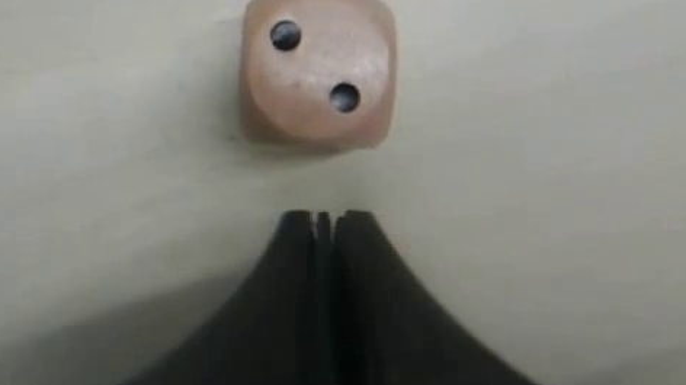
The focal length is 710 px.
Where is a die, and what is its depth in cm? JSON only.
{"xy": [317, 84], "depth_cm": 13.2}
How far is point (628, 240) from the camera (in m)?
0.167
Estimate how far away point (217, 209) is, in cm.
16.0
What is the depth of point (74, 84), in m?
0.159
